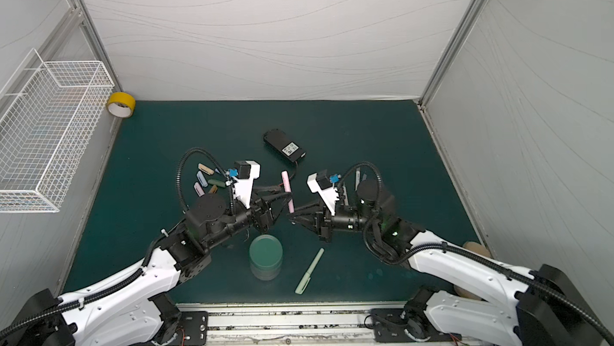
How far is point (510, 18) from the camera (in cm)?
86.3
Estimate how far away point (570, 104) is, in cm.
69.0
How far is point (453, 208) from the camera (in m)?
0.980
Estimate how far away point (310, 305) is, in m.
0.797
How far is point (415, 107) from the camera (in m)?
1.253
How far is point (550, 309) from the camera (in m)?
0.421
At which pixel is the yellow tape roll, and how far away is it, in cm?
(119, 103), 118.0 cm
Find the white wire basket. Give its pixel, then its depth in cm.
(25, 152), 69.6 cm
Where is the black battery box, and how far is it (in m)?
(282, 142), 1.098 m
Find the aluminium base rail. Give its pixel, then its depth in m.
(229, 325), 0.764 m
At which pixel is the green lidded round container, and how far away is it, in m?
(266, 250), 0.769 m
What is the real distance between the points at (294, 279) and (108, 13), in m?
0.947
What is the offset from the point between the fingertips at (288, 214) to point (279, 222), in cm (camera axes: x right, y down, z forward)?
-2.5, -0.3, -7.1
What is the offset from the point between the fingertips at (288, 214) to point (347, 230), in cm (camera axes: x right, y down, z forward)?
12.2, 1.8, -5.8
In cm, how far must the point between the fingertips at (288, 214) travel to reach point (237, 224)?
14.9
